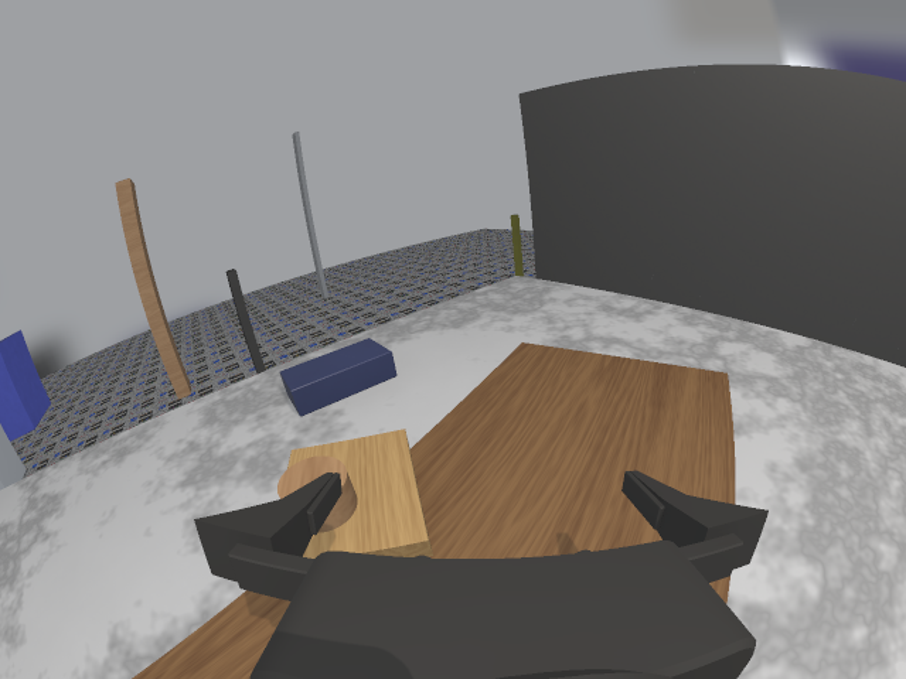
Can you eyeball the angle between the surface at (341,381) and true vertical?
1°
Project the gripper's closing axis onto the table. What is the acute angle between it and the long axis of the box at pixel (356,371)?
38°
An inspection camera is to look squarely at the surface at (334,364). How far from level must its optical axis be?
89°
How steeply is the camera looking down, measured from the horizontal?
23°
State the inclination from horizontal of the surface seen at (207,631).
2°
